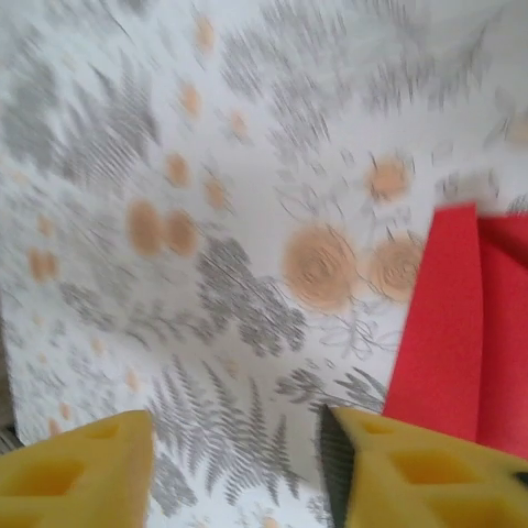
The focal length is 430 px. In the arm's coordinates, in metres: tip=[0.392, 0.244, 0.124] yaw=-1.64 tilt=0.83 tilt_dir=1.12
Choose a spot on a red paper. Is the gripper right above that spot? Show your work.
Red paper: at (488, 373)
Spot straight below the gripper: (432, 319)
Offset right in the picture ≈ 0.021 m
Offset up in the picture ≈ -0.016 m
Picture right, in the arm's axes = (cos(yaw), sin(yaw)) = (cos(-1.64), sin(-1.64)) = (-0.069, -0.998)
Picture up, in the arm's axes = (-sin(yaw), cos(yaw)) = (0.998, -0.069)
Move = offset right · picture right + offset up · picture up = 0.021 · (-0.069, -0.998) + (-0.016) · (0.998, -0.069) = (-0.017, -0.020) m
Goal = tip + move = (0.392, 0.244) + (-0.017, -0.020) = (0.375, 0.224) m
Distance to move = √((-0.017)² + (-0.020)²) = 0.026 m
Lined up (within 0.02 m)? 0.026 ≥ 0.02, so no
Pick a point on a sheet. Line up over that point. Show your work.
Sheet: at (217, 176)
Spot straight below the gripper: (432, 319)
Offset right in the picture ≈ -0.124 m
Offset up in the picture ≈ 0.061 m
Picture right, in the arm's axes = (cos(yaw), sin(yaw)) = (cos(-1.64), sin(-1.64)) = (-0.069, -0.998)
Picture up, in the arm's axes = (-sin(yaw), cos(yaw)) = (0.998, -0.069)
Move = offset right · picture right + offset up · picture up = -0.124 · (-0.069, -0.998) + 0.061 · (0.998, -0.069) = (0.069, 0.120) m
Goal = tip + move = (0.392, 0.244) + (0.069, 0.120) = (0.461, 0.364) m
Distance to move = √(0.069² + 0.120²) = 0.138 m
Lined up already (within 0.02 m)? 0.138 ≥ 0.02, so no
